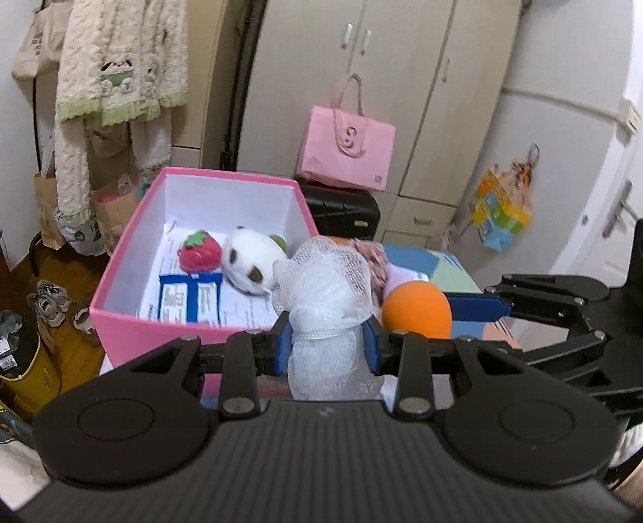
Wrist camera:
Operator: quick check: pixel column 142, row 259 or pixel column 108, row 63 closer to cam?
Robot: Looks like pixel column 142, row 259.
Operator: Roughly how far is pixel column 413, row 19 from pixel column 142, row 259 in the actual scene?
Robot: Roughly 116.3 centimeters in a straight line.
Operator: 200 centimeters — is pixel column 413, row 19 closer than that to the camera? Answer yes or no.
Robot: Yes
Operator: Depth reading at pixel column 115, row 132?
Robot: Close to 97.0 centimeters.
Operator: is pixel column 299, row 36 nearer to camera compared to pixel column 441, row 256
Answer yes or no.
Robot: No
